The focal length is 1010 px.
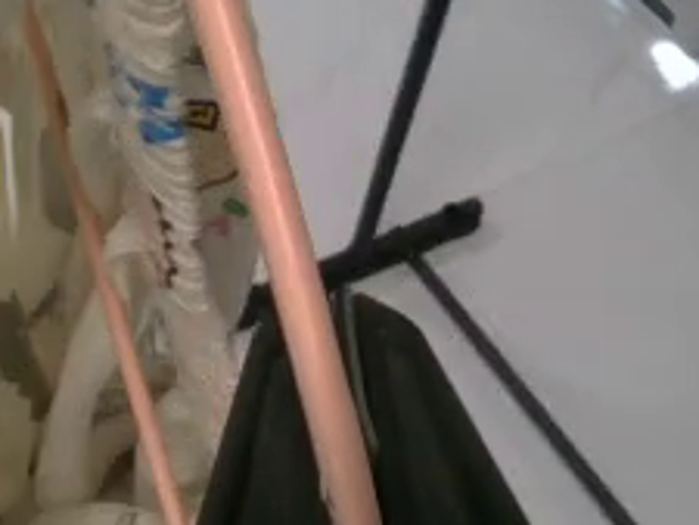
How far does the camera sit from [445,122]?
1517 millimetres

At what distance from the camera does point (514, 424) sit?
124.4 centimetres

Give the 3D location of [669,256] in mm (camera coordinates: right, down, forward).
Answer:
(439, -6, 1452)

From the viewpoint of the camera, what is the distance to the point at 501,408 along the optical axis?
4.105 feet

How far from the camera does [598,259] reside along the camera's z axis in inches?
56.01

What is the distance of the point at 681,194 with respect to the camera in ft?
5.013

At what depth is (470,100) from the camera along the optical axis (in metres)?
1.553

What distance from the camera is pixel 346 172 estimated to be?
4.673 ft

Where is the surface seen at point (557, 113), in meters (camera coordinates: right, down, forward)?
(0.306, -0.221, 1.574)

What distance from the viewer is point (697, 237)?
1.482 m

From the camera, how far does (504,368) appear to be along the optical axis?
4.213 ft

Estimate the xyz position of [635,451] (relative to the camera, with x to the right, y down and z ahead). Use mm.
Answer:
(347, 234, 1257)

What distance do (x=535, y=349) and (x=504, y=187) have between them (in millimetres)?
265
